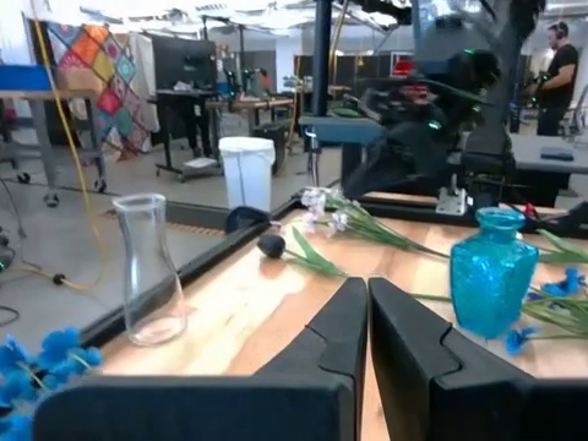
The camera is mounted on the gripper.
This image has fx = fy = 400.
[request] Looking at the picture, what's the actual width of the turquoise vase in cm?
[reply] Looks like 8.2 cm.
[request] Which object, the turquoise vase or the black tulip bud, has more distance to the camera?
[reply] The black tulip bud, I'd say.
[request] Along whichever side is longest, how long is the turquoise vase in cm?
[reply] 13.0 cm, roughly.
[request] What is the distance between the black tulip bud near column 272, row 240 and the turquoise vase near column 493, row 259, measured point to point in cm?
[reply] Estimated: 31.7 cm.
